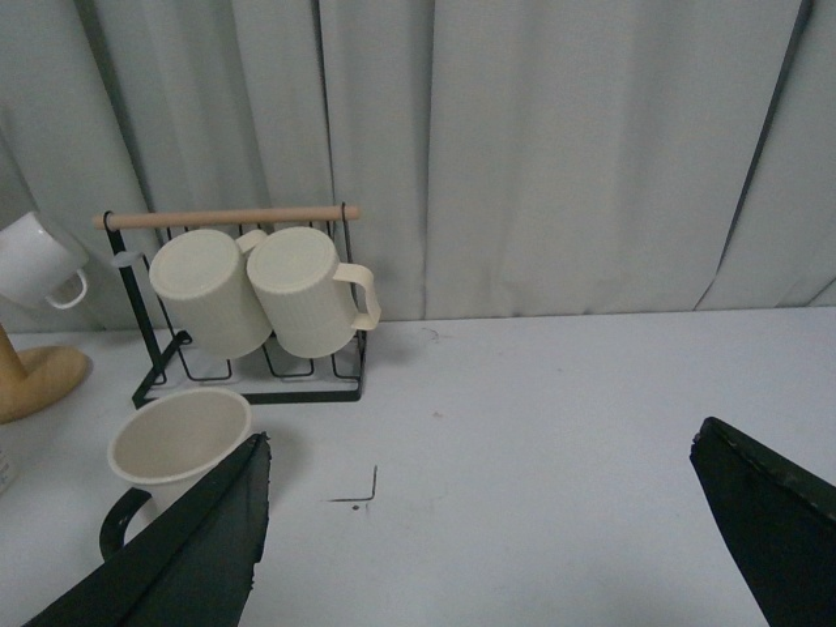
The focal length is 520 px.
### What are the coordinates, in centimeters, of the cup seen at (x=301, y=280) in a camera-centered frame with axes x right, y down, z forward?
[-9.3, -3.1, 41.1]

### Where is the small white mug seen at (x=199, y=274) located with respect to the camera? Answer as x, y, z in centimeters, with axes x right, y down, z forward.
[-17.5, -3.6, 41.3]

